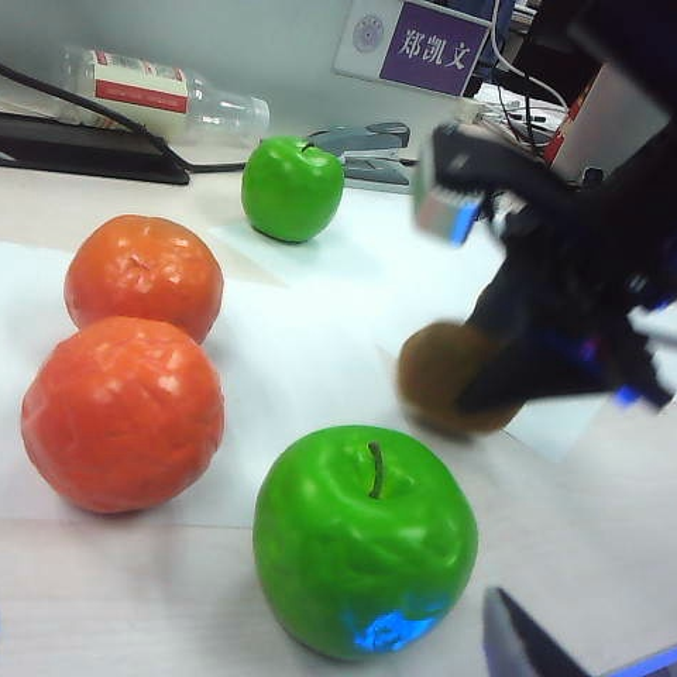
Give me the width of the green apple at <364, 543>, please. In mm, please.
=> 79
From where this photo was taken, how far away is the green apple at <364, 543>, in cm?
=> 20.3
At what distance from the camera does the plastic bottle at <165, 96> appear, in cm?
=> 58.3
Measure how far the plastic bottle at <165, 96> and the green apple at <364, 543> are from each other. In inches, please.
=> 19.5
